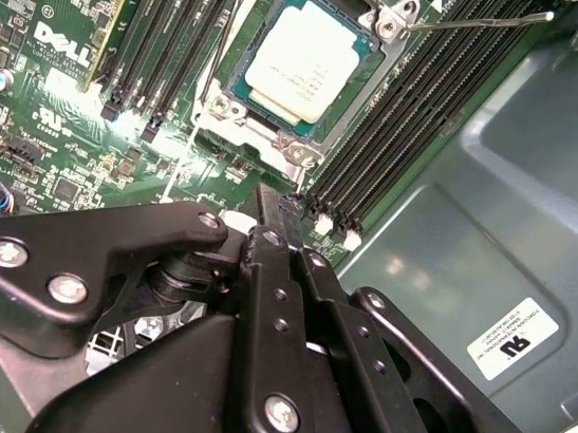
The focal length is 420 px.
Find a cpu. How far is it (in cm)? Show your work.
Pixel: (309, 58)
Edge pixels: (266, 37), (342, 88)
Span in pixels = √((342 - 266)² + (88 - 37)²) = 92 px
Physical span ≈ 4.3 cm
Depth = focal length × physical span / span in pixels = 420 × 4.3 / 92 = 19.6 cm
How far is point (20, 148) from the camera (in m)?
0.210
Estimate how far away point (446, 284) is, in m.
0.184
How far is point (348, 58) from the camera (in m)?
0.192
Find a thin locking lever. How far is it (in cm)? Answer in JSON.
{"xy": [477, 22], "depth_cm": 14.9}
